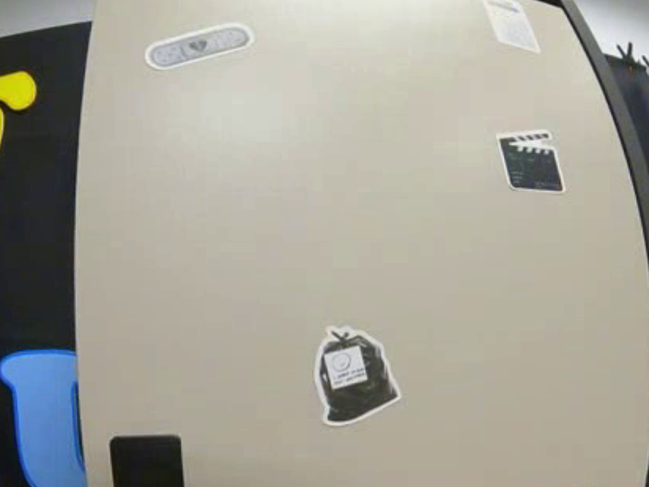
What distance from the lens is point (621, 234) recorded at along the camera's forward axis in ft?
0.953

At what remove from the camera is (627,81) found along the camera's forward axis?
3.093ft

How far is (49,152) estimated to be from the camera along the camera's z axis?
0.748 metres

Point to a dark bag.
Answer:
[353,377]

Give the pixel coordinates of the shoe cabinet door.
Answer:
(358, 290)

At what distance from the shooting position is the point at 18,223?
2.322ft

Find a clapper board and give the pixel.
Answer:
(533,161)

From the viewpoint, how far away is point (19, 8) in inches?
33.14

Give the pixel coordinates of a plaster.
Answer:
(199, 46)

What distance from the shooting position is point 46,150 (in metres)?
0.748
